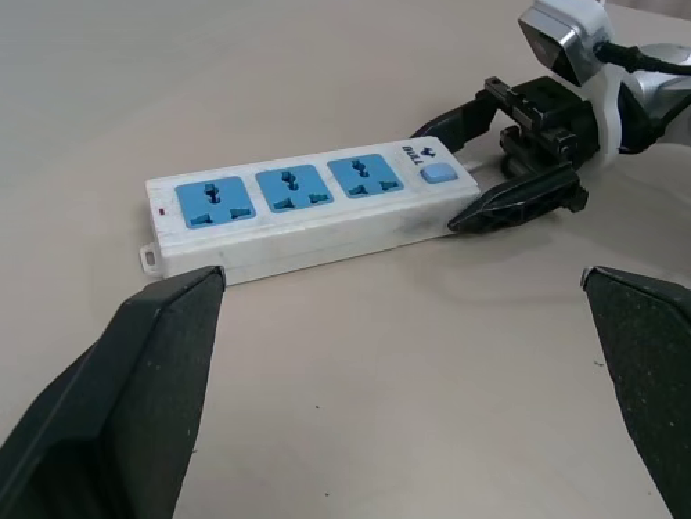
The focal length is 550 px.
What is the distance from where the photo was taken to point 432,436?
240 mm

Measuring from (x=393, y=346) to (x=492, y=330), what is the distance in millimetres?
55

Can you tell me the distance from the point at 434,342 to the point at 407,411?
4.3cm

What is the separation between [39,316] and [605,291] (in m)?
0.259

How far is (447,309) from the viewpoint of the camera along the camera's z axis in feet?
0.960

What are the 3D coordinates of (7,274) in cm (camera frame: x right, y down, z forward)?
(-17.4, 0.8, 28.0)

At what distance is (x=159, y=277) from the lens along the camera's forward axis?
0.932ft

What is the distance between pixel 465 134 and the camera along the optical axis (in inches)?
14.43

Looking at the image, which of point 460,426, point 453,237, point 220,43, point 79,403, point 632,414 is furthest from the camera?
point 220,43

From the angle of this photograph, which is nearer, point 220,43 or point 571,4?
point 571,4

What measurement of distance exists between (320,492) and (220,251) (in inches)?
4.68

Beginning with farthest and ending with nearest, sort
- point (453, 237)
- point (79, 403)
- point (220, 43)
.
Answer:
point (220, 43)
point (453, 237)
point (79, 403)

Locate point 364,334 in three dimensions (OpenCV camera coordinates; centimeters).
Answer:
(1.0, 3.7, 27.5)

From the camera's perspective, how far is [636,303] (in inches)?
3.32

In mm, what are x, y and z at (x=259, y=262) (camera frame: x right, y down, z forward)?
(-44, 1, 282)

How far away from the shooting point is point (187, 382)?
83 millimetres

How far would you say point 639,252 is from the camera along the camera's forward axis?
1.120 feet

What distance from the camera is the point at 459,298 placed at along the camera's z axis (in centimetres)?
29.9

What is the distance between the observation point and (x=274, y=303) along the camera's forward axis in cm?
28.3

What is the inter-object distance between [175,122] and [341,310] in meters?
0.202

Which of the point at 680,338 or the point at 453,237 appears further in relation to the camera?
the point at 453,237

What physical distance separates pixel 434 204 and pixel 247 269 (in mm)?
109

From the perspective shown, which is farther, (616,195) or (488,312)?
(616,195)
